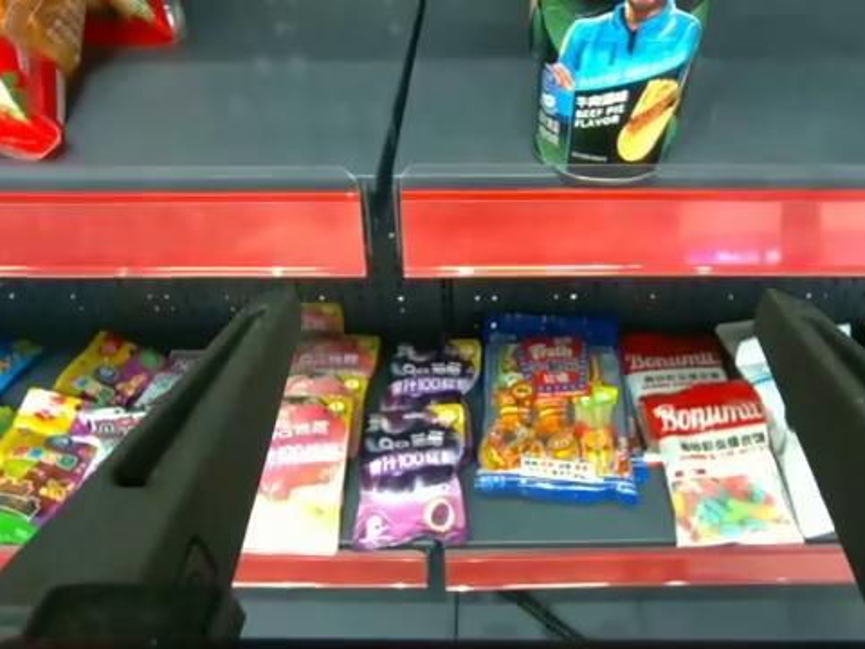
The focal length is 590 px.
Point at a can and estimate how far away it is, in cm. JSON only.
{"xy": [615, 47], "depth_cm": 22.8}
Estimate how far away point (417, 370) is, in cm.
69.6
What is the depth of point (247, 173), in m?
0.28
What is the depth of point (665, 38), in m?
0.23
